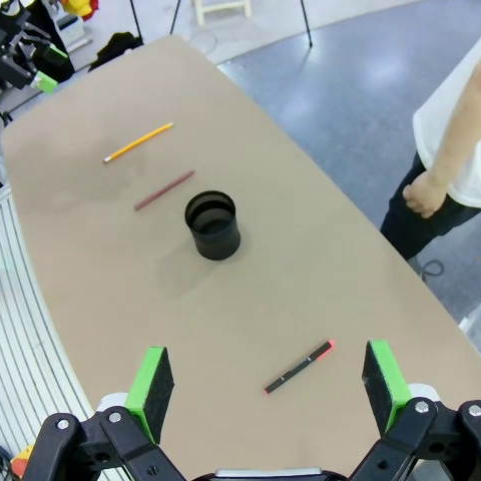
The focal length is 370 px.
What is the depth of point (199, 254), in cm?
64.5
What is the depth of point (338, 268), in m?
0.63
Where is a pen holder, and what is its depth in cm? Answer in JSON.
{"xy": [211, 220], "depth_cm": 62.1}
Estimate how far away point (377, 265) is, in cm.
62.5
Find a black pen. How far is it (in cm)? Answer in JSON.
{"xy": [329, 345], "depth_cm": 56.3}
